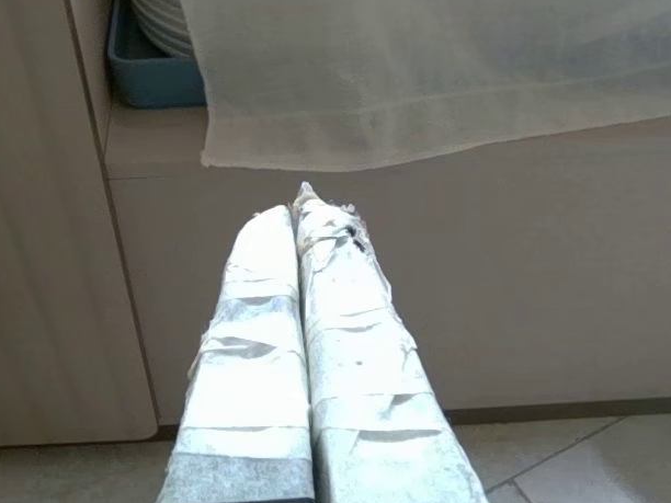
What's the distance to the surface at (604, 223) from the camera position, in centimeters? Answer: Around 59.2 cm.
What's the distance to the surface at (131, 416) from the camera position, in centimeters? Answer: Around 69.2 cm.
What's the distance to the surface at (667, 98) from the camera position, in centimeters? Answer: Around 54.8 cm.
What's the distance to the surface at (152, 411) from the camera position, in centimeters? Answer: Around 69.0 cm.
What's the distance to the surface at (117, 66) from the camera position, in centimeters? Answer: Around 49.4 cm.
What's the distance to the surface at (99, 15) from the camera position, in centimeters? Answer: Around 47.6 cm.
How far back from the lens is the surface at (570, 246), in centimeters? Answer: Around 60.7 cm.
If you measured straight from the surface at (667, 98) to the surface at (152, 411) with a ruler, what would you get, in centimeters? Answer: Around 52.1 cm.
